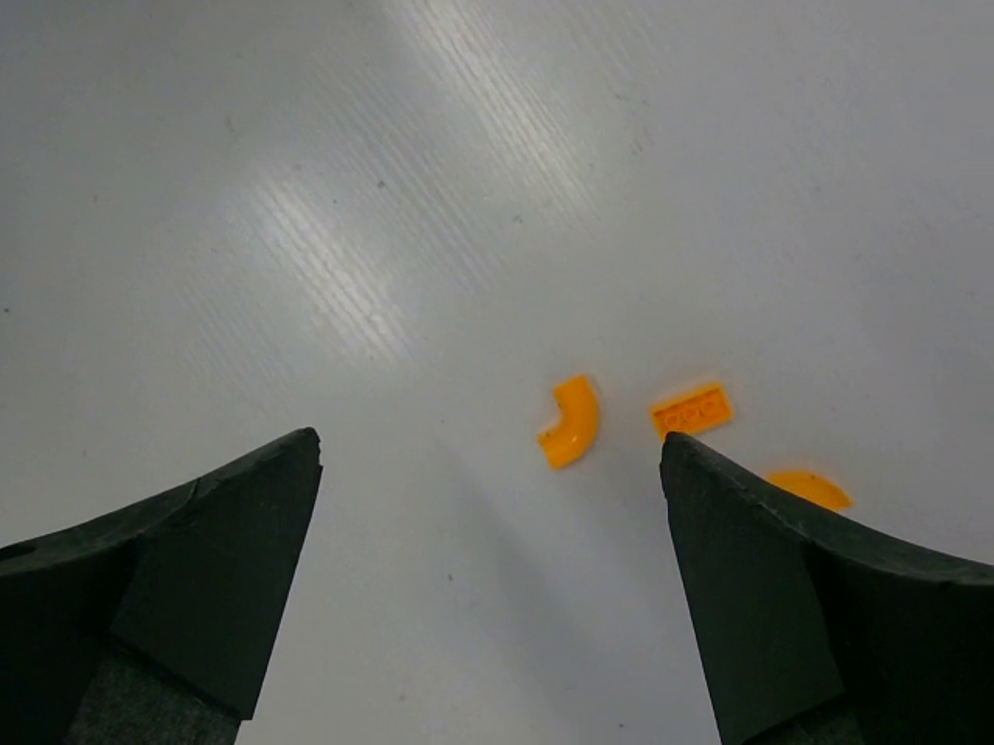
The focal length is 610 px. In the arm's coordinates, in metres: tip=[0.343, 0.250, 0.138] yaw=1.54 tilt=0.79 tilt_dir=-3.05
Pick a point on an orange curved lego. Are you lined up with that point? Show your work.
Orange curved lego: pixel (567, 441)
Spot straight below the gripper: (534, 386)
Offset right in the picture ≈ 0.015 m
Offset up in the picture ≈ -0.024 m
Picture right, in the arm's axes = (cos(yaw), sin(yaw)) = (cos(1.54), sin(1.54)) = (0.031, 1.000)
Picture up, in the arm's axes = (-sin(yaw), cos(yaw)) = (-1.000, 0.031)
Move = offset right × picture right + offset up × picture up = 0.015 × (0.031, 1.000) + (-0.024) × (-1.000, 0.031) = (0.024, 0.014) m
New position = tip + move = (0.343, 0.250) + (0.024, 0.014) = (0.367, 0.264) m
Length of the move = √(0.024² + 0.014²) = 0.028 m
Lined up (within 0.02 m)? 0.028 ≥ 0.02, so no
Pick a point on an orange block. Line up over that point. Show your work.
Orange block: pixel (699, 410)
Spot straight below the gripper: (534, 386)
Offset right in the picture ≈ 0.070 m
Offset up in the picture ≈ -0.009 m
Picture right, in the arm's axes = (cos(yaw), sin(yaw)) = (cos(1.54), sin(1.54)) = (0.031, 1.000)
Picture up, in the arm's axes = (-sin(yaw), cos(yaw)) = (-1.000, 0.031)
Move = offset right × picture right + offset up × picture up = 0.070 × (0.031, 1.000) + (-0.009) × (-1.000, 0.031) = (0.011, 0.070) m
New position = tip + move = (0.343, 0.250) + (0.011, 0.070) = (0.354, 0.320) m
Length of the move = √(0.011² + 0.070²) = 0.071 m
Lined up before moving (within 0.02 m)? 0.071 ≥ 0.02, so no
